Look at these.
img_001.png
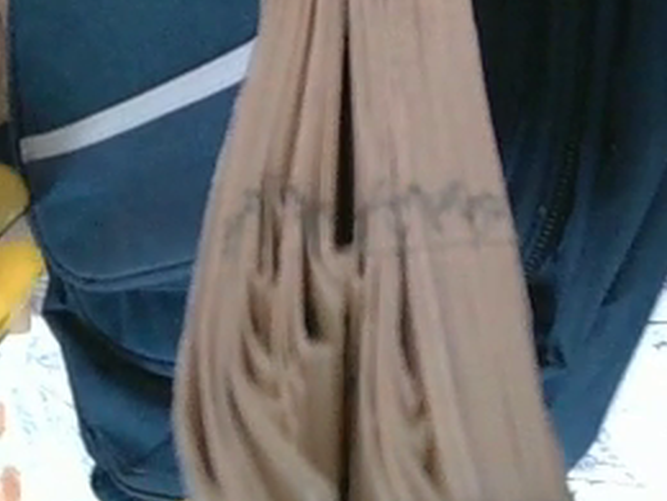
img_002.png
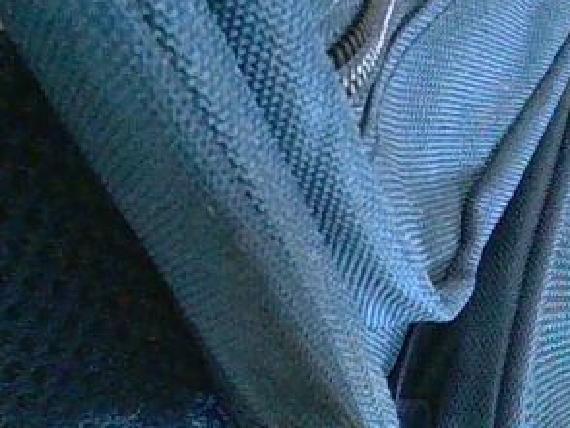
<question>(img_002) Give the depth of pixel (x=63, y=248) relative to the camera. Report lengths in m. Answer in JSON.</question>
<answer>{"value_m": 0.097}</answer>
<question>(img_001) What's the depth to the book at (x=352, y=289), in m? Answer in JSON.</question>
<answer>{"value_m": 0.059}</answer>
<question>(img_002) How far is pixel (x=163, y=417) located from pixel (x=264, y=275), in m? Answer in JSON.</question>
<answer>{"value_m": 0.034}</answer>
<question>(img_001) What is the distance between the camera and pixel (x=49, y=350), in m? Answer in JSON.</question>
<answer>{"value_m": 0.513}</answer>
